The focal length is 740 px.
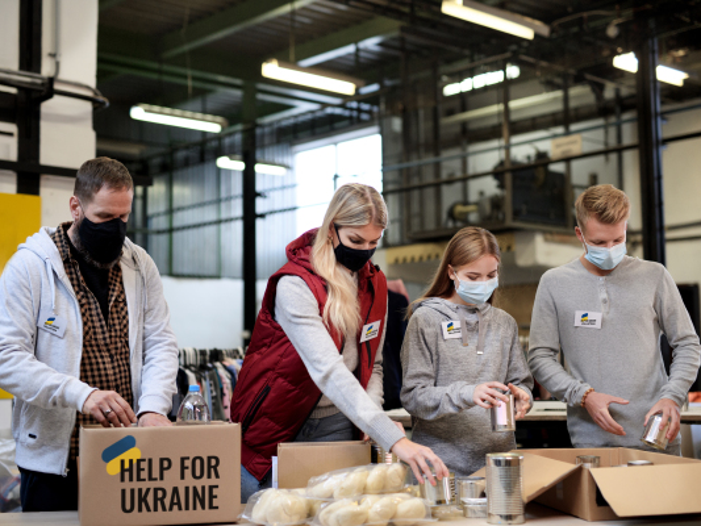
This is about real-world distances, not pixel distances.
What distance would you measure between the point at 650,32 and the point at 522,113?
16.7 feet

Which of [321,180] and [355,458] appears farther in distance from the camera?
[321,180]

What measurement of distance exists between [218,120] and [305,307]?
8.10m

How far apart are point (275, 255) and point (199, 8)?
4.62 metres

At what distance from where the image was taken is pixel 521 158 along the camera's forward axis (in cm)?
1256

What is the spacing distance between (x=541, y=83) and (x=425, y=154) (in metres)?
2.41

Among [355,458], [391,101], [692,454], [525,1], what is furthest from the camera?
[391,101]

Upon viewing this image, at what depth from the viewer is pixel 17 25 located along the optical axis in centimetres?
458

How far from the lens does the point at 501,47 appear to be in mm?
11174

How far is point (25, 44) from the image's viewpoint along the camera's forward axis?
4599mm

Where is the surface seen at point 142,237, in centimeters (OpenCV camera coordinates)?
(-386, -48, 1369)

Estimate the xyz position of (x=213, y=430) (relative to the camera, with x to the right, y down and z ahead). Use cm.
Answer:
(-29, 36, 158)

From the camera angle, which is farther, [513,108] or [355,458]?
[513,108]

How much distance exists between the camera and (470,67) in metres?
11.4

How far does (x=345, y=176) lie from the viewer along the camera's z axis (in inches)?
500

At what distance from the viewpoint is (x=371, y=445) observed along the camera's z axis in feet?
5.69

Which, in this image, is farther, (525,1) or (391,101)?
(391,101)

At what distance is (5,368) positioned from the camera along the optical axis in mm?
1838

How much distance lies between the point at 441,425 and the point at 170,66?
11.1 metres

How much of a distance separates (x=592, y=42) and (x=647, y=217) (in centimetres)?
365

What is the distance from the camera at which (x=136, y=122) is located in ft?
42.4

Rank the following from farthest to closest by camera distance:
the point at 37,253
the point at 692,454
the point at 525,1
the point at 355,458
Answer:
the point at 525,1 > the point at 692,454 > the point at 37,253 > the point at 355,458

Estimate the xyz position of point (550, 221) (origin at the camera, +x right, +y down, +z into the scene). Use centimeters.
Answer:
(315, -65, 1159)
